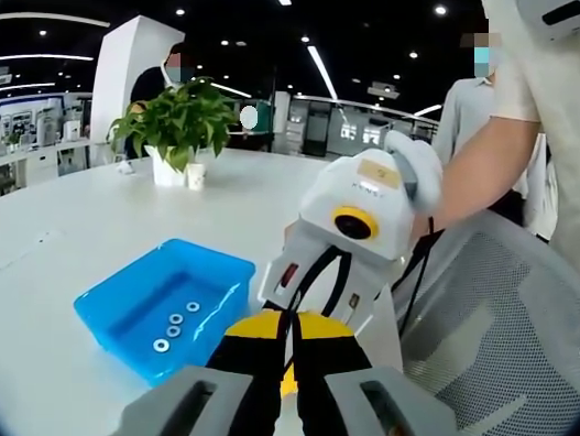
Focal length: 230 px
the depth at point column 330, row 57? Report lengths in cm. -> Close to 360.1 cm.
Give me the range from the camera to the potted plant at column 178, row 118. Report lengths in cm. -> Maybe 49.6 cm.
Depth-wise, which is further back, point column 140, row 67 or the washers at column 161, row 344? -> Point column 140, row 67 is further away.
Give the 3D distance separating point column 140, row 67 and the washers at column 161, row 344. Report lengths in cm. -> Around 329.8 cm, point to point.
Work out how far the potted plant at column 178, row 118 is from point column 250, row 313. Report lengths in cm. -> Best guess: 49.3 cm.
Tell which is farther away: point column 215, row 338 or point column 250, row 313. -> Point column 250, row 313 lies farther out.
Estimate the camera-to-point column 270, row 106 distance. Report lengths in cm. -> Depth: 170.3 cm.
